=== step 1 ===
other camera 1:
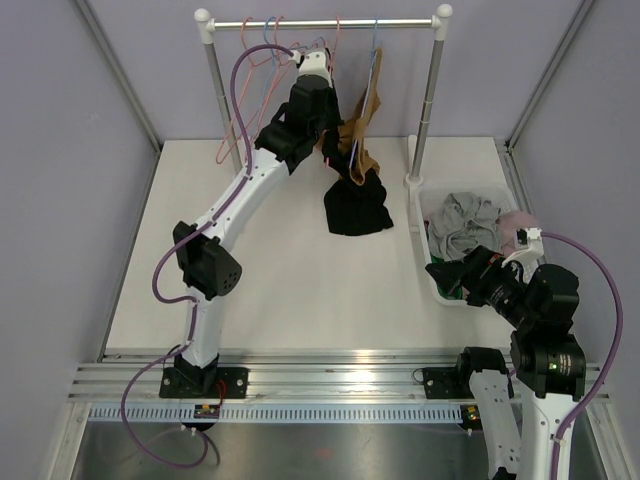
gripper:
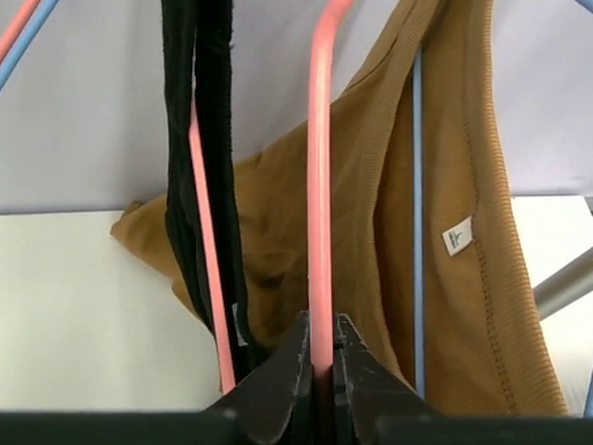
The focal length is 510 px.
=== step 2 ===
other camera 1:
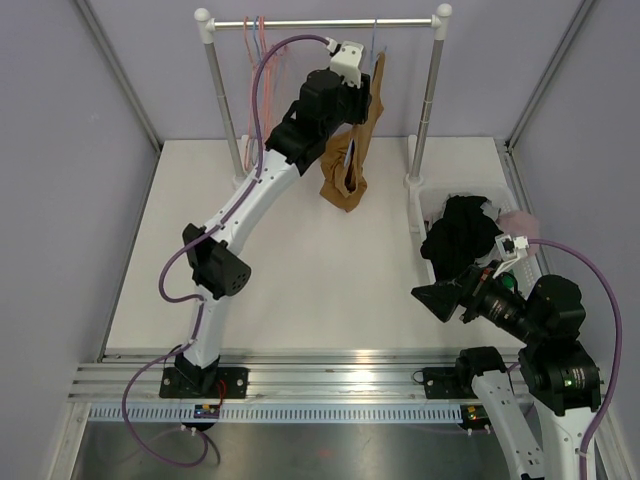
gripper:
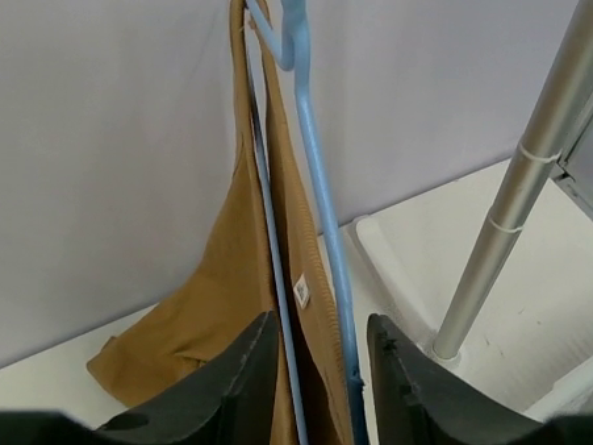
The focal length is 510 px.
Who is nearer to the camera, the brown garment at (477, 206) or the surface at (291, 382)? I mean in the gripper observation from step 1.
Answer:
surface at (291, 382)
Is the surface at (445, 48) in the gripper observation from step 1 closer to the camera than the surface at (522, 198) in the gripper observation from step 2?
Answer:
Yes.
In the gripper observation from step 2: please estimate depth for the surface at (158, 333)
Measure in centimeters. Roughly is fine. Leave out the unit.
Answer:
52
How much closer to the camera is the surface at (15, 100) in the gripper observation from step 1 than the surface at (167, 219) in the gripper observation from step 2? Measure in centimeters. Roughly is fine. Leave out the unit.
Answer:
9
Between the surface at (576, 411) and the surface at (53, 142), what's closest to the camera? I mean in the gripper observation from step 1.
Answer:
surface at (53, 142)
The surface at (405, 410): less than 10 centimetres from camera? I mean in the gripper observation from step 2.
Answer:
Yes.
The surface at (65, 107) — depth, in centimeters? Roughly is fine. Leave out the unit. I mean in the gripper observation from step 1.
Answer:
40
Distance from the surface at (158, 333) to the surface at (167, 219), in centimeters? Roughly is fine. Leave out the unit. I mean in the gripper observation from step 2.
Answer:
12
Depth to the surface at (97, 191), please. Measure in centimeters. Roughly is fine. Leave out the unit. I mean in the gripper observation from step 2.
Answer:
42
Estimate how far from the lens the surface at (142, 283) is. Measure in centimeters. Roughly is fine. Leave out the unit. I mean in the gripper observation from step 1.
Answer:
50
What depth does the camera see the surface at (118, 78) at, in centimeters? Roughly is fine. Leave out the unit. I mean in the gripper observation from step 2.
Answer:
36
